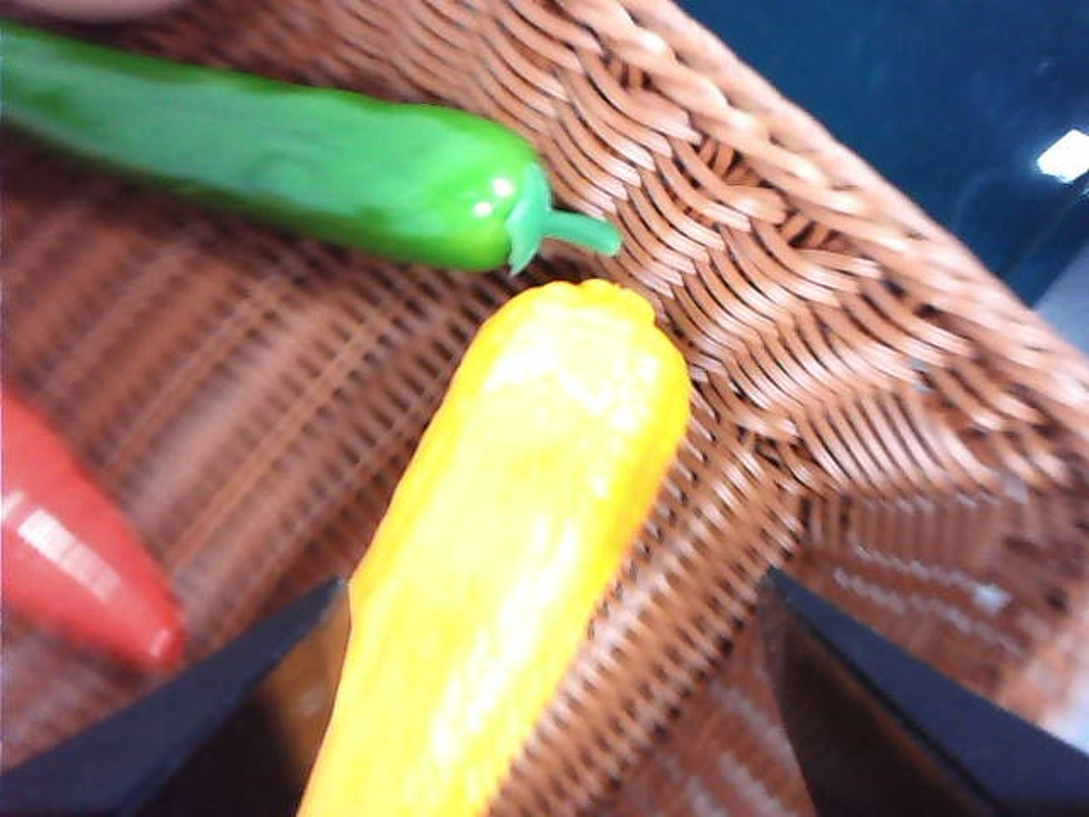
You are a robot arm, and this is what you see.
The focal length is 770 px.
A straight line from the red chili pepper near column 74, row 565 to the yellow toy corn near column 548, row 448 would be 10.3 centimeters long.
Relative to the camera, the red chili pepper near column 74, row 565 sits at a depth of 15.8 centimeters.
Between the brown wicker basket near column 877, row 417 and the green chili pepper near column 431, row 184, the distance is 10.1 centimeters.
